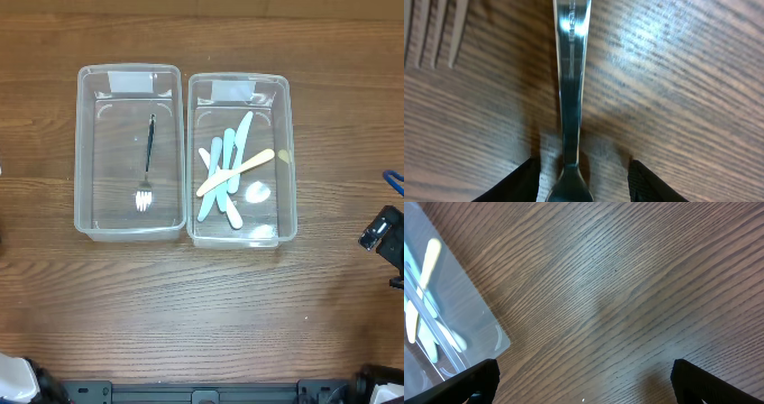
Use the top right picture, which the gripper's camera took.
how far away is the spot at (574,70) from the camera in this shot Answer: Roughly 7.7 centimetres from the viewpoint.
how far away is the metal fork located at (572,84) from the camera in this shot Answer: Roughly 7.9 centimetres from the viewpoint.
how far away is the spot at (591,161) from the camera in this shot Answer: Roughly 9.6 centimetres from the viewpoint.
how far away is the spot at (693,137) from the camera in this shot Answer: Roughly 9.3 centimetres from the viewpoint.
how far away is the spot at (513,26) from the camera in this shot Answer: Roughly 7.2 centimetres from the viewpoint.
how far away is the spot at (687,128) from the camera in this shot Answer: Roughly 9.1 centimetres from the viewpoint.
